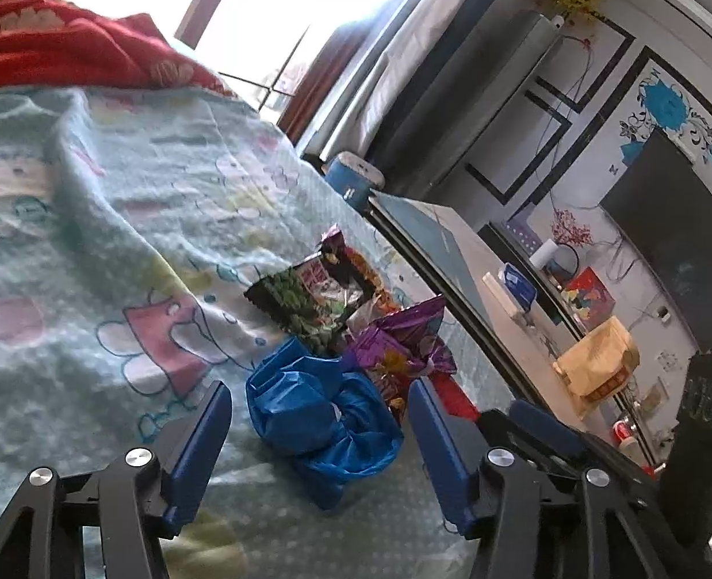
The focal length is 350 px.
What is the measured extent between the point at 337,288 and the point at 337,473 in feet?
0.38

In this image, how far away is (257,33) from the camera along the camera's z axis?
1333mm

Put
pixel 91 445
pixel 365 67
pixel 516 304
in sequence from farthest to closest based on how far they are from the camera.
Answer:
1. pixel 365 67
2. pixel 516 304
3. pixel 91 445

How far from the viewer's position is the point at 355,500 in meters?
0.14

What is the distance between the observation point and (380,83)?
1.64m

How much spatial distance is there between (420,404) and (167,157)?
0.817 ft

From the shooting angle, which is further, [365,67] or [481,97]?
[481,97]

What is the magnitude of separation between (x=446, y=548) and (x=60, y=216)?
0.26 m

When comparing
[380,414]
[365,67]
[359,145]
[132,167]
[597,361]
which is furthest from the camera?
[359,145]

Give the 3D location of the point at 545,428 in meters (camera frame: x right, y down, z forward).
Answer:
(0.125, 0.087, 0.193)

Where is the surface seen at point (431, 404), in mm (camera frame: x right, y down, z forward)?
(24, 35, 102)

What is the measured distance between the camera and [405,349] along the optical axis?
173 mm

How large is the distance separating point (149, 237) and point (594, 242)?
7.883 feet

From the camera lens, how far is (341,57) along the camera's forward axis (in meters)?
1.64

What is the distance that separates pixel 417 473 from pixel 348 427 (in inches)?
2.39

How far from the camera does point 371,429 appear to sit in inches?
5.81

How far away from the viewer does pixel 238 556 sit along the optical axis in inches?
3.61

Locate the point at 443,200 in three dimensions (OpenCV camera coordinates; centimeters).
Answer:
(64.4, -64.7, 246.9)

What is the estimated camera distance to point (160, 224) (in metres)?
0.18

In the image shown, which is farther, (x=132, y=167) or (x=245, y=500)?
(x=132, y=167)

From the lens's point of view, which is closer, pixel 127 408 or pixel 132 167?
pixel 127 408

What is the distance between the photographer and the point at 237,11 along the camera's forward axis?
1.18 m

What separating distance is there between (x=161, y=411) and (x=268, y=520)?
2.24 inches
